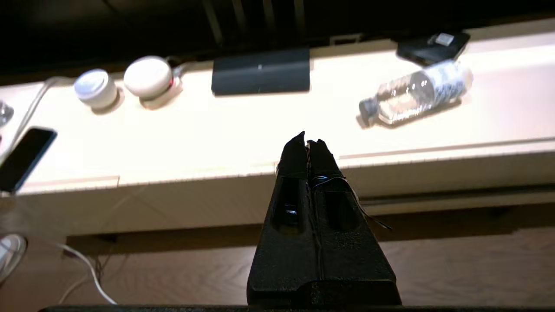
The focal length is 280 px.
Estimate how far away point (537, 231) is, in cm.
78.5
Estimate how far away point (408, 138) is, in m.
0.514
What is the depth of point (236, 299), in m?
0.812
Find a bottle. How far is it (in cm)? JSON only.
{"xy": [422, 91], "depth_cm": 51.4}
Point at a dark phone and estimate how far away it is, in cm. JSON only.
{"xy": [428, 50], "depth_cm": 57.9}
